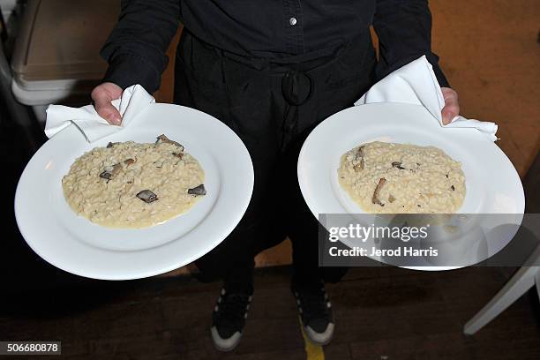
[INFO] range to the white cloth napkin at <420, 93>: 1.17 metres
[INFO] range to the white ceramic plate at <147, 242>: 1.05 metres
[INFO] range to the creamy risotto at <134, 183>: 1.11 metres
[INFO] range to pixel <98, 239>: 1.05 metres
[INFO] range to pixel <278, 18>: 1.13 metres
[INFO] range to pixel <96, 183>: 1.11 metres
